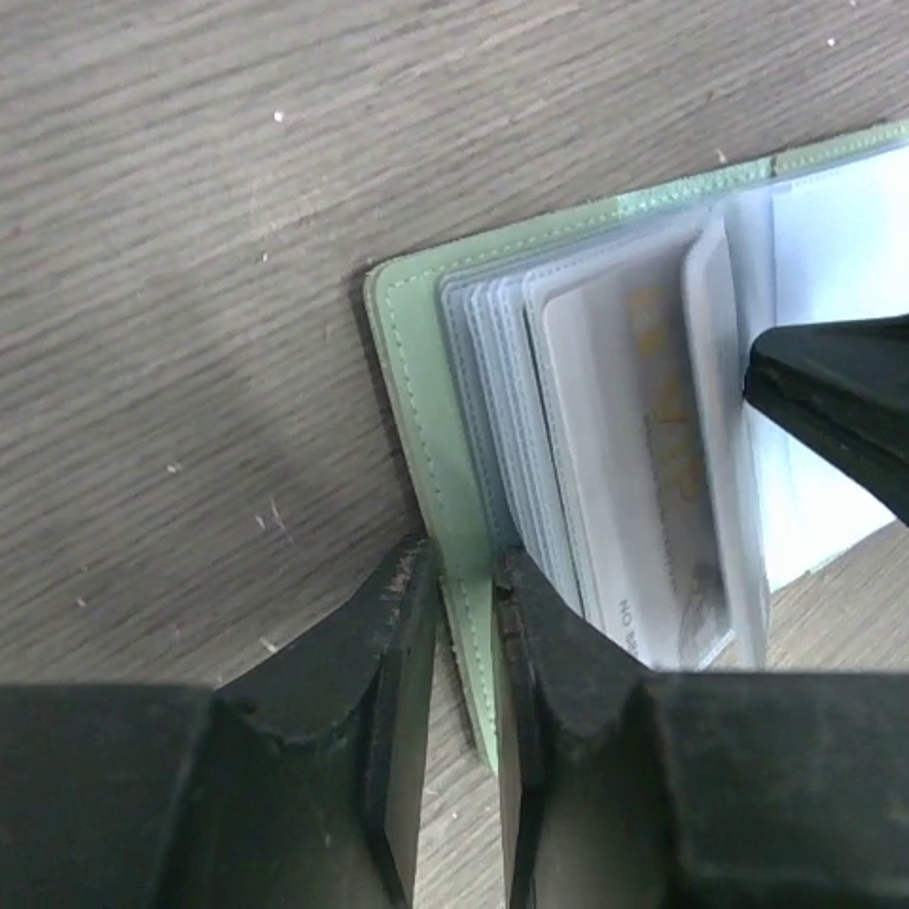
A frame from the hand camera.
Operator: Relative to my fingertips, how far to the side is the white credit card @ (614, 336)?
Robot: Approximately 2.9 centimeters right.
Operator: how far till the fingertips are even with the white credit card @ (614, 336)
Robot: 3.1 centimeters.
